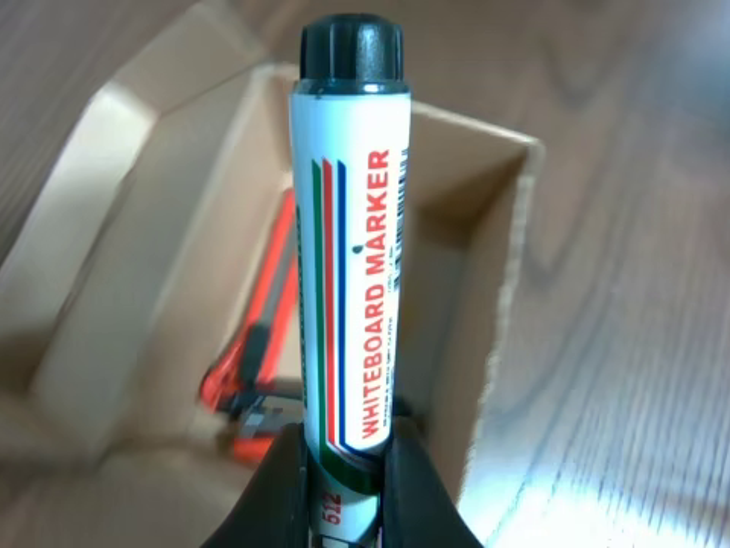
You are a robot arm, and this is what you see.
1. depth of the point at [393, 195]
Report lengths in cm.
Approx. 6.7 cm
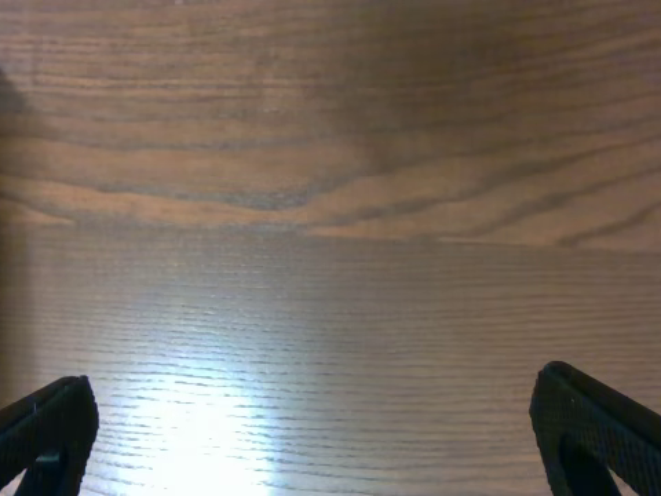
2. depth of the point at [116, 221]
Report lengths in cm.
Approx. 25.9 cm
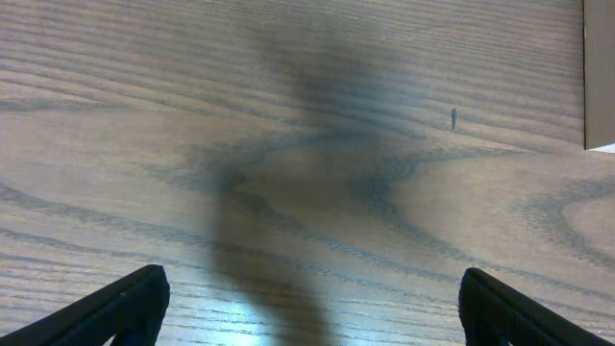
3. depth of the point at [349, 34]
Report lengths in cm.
Approx. 20.2 cm
